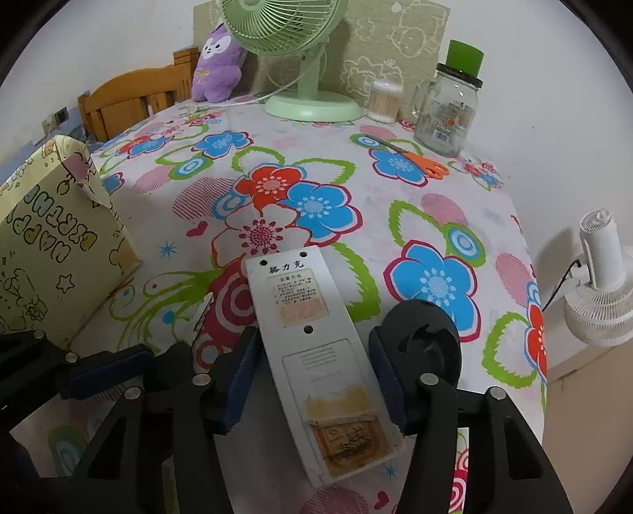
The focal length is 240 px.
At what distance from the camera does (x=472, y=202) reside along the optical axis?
9.27 inches

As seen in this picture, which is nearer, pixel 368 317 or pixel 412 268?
pixel 368 317

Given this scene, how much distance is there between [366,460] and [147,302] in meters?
0.152

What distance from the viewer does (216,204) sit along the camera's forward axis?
0.189 m

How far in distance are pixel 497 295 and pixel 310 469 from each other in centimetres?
18.2

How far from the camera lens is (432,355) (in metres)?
0.119

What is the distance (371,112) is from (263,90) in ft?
0.931

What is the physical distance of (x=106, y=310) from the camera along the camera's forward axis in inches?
4.80

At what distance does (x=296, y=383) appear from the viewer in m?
0.096

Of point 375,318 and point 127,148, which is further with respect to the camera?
point 127,148

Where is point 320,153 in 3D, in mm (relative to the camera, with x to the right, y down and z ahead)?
(7, -134, 256)

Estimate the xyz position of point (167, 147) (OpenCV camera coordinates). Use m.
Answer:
(-0.207, -0.174, 0.265)

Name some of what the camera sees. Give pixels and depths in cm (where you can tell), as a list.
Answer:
- remote (312, 356): 10.4 cm
- black disc (427, 348): 12.2 cm
- white floor fan (601, 284)
- bag (52, 253)

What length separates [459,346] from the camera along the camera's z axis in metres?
0.115

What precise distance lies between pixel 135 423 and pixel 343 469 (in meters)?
0.079

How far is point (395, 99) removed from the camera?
327mm

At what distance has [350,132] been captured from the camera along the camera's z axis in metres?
0.311

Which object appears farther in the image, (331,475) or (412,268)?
(412,268)
